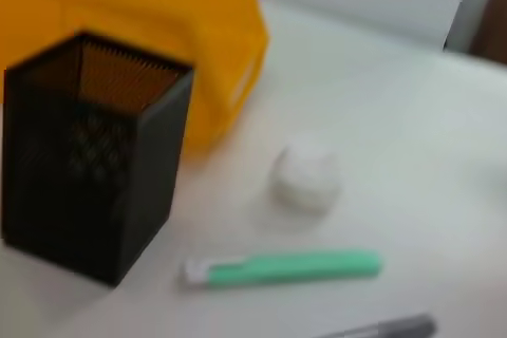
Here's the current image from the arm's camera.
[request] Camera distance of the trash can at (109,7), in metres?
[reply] Its depth is about 0.417 metres.
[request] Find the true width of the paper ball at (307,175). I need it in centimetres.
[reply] 4.8 centimetres or so.
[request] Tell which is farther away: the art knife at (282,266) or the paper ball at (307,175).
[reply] That would be the paper ball.
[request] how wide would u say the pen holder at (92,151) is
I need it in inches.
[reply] Roughly 3.8 inches.
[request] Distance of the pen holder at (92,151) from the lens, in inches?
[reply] I'd estimate 12.3 inches.
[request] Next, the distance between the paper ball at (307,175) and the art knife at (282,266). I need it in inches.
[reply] My estimate is 3.2 inches.
